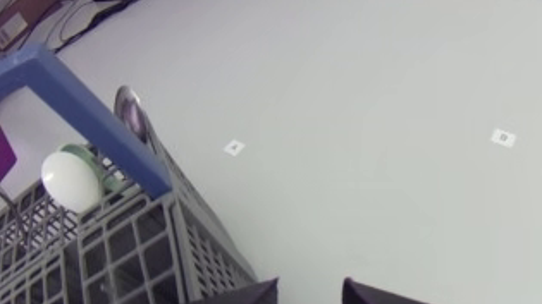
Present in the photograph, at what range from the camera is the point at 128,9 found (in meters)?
0.81

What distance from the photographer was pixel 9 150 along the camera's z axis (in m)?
0.58

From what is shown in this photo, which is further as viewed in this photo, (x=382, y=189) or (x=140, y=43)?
(x=140, y=43)

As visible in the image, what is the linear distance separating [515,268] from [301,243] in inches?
5.83

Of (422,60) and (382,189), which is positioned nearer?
(382,189)

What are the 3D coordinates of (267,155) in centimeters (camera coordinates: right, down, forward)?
(-0.3, 0.3, 34.1)

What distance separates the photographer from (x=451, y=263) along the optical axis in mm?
222

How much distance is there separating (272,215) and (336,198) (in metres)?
0.05

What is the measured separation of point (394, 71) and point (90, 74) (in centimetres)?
51.6

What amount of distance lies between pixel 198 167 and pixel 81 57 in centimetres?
51.7

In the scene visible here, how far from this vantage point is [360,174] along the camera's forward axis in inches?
11.59

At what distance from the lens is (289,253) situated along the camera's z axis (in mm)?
270

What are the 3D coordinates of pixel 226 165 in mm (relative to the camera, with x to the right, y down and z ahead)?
(-40, 12, 351)

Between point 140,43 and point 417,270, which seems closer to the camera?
point 417,270

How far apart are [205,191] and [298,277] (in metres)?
0.12

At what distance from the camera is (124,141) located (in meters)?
0.15

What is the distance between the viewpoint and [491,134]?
27.4cm

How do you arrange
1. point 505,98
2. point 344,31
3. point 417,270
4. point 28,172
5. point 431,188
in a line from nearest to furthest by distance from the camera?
point 417,270, point 431,188, point 505,98, point 344,31, point 28,172

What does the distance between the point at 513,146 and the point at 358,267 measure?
0.503 feet

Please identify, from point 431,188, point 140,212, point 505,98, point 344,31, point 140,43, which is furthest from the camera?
point 140,43

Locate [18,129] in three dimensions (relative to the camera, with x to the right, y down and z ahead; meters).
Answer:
(-0.476, -0.052, 0.623)

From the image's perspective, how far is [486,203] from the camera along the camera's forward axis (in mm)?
239

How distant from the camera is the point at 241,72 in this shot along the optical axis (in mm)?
445
